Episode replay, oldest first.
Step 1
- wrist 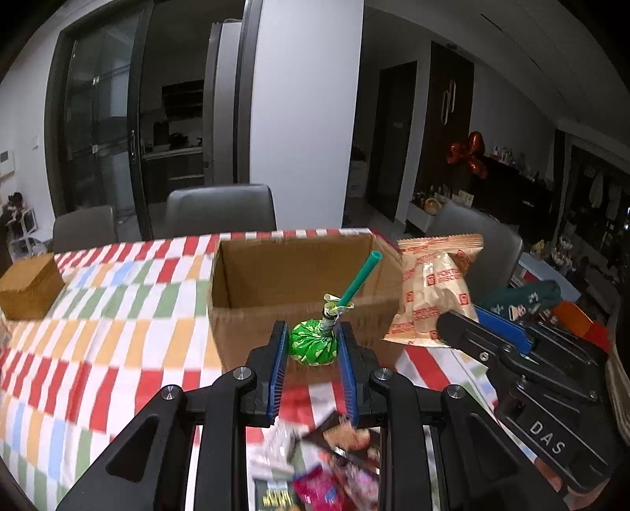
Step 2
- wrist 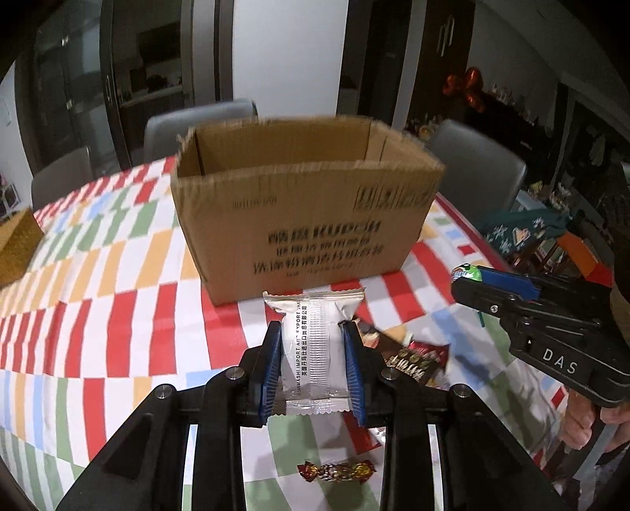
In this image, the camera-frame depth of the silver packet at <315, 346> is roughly 10 cm.
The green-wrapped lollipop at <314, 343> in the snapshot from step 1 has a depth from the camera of 12 cm.
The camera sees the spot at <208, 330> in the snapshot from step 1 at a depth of 37 cm.
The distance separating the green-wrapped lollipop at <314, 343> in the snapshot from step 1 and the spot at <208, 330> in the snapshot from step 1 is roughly 31 cm.
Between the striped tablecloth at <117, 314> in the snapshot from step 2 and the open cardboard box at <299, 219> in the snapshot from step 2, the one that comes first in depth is the open cardboard box.
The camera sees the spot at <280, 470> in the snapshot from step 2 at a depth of 15 cm.
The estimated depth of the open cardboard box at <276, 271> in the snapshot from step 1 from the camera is 35 cm.
